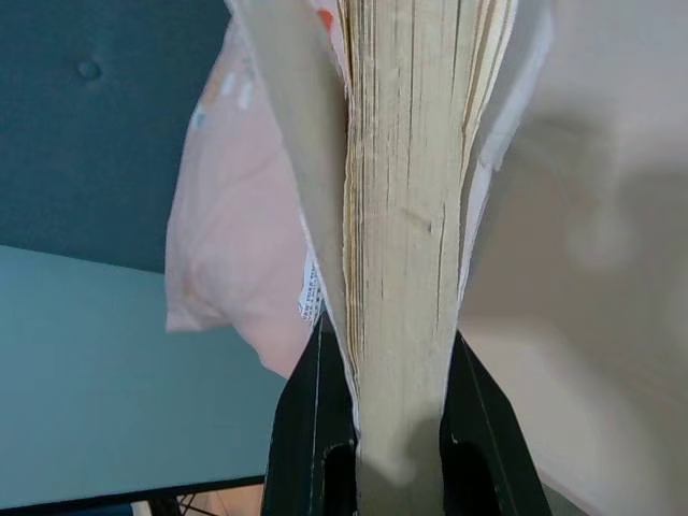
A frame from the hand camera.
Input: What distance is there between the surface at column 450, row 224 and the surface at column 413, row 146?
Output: Approx. 14 mm.
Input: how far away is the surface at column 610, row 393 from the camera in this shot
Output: Approx. 231 mm.
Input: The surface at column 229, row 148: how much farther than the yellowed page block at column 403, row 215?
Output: Approx. 338 mm.
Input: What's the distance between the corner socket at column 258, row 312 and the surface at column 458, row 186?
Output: I'd need a view that shows the corner socket, and this one doesn't.
